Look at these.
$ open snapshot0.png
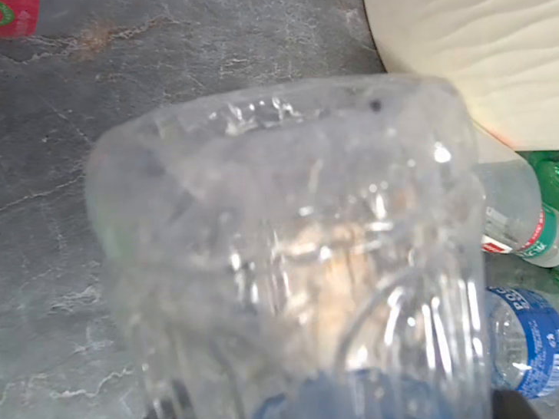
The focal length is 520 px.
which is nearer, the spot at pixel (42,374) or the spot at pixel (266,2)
The spot at pixel (42,374).
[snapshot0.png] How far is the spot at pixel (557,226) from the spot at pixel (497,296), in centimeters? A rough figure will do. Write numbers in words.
Eight centimetres.
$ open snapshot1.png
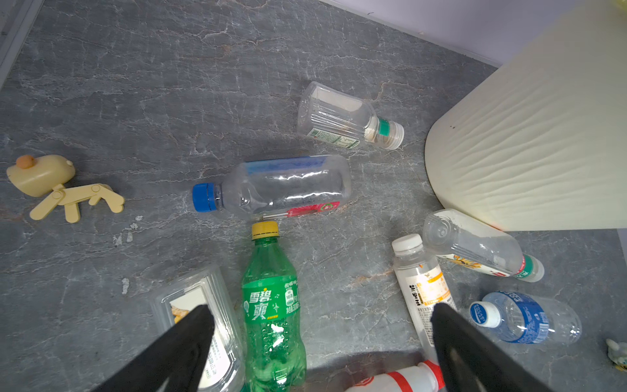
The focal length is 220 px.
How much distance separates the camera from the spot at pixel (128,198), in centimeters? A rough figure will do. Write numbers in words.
Twenty-six centimetres.
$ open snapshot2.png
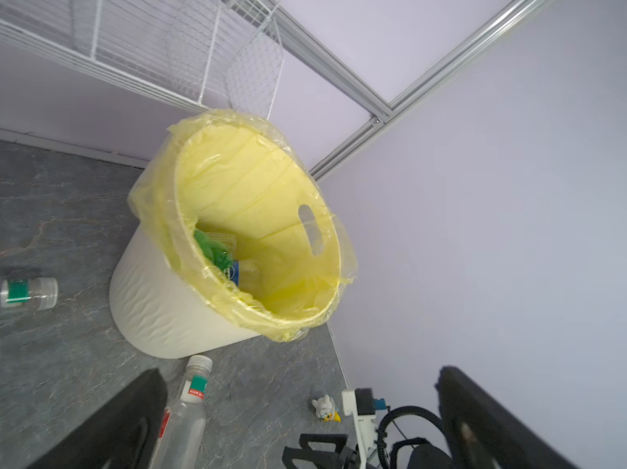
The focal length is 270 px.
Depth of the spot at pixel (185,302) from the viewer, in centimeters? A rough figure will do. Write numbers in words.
Twenty-nine centimetres.
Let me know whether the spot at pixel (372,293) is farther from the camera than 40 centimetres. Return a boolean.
True
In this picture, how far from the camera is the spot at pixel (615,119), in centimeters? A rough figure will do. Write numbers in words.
Fifty-two centimetres.
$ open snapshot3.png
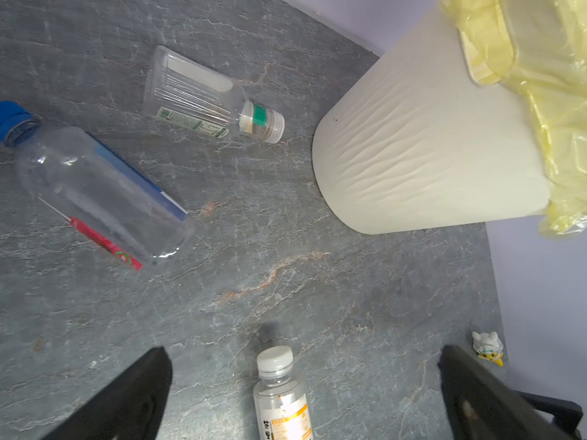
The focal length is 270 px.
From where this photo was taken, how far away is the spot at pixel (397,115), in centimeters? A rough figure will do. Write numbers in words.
Twenty-eight centimetres.
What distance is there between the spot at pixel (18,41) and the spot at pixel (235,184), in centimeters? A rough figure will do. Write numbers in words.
Twenty-five centimetres.
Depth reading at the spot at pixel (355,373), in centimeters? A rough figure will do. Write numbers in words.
Forty centimetres.
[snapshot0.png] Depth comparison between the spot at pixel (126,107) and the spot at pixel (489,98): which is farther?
The spot at pixel (489,98).
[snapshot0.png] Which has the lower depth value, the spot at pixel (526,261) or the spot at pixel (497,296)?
The spot at pixel (497,296).
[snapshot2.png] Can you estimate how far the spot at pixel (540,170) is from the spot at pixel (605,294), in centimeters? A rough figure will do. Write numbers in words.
Twenty-three centimetres.
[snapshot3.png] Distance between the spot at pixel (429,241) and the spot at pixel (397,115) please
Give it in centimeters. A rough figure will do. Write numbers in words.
Thirty-four centimetres.
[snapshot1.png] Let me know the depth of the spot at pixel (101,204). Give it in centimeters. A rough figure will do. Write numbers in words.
Twenty-five centimetres.
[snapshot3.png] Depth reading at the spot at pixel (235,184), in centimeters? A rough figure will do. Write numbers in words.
Thirty-six centimetres.
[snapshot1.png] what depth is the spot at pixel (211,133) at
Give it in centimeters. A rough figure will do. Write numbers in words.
Thirty centimetres.
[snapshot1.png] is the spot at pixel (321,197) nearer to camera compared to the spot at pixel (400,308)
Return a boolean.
True
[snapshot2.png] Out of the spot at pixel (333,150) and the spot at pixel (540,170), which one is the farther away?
The spot at pixel (333,150).
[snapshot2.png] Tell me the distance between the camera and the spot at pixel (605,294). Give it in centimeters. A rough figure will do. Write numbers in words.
Fifty-three centimetres.
